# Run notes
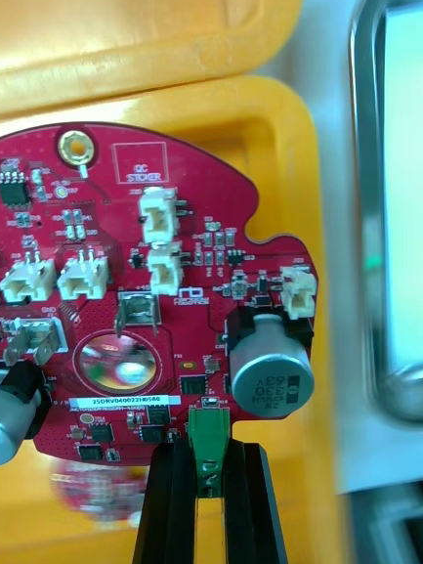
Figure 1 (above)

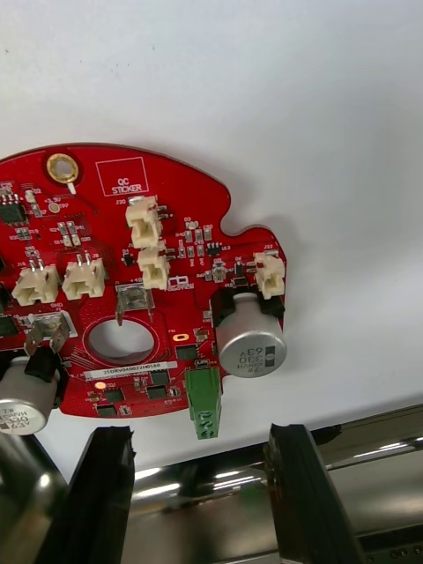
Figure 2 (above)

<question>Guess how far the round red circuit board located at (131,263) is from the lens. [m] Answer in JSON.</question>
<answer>{"answer_m": 0.084}</answer>
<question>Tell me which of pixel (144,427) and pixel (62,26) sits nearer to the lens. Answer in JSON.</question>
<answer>{"answer": "pixel (62,26)"}</answer>
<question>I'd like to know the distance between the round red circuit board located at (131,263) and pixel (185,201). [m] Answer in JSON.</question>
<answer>{"answer_m": 0.021}</answer>
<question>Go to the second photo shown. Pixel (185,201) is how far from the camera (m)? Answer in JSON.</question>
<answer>{"answer_m": 0.076}</answer>
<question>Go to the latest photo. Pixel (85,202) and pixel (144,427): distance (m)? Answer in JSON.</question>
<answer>{"answer_m": 0.087}</answer>
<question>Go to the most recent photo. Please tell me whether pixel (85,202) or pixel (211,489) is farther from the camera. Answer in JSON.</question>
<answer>{"answer": "pixel (211,489)"}</answer>
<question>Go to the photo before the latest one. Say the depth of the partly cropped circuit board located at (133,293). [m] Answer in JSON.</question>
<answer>{"answer_m": 0.097}</answer>
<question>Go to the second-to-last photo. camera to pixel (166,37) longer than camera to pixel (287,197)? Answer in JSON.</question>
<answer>{"answer": true}</answer>
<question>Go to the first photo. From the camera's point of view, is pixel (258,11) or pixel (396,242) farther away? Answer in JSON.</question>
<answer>{"answer": "pixel (396,242)"}</answer>
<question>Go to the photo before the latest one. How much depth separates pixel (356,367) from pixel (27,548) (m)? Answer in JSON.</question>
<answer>{"answer_m": 0.038}</answer>
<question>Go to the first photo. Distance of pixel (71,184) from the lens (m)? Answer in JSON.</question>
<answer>{"answer_m": 0.086}</answer>
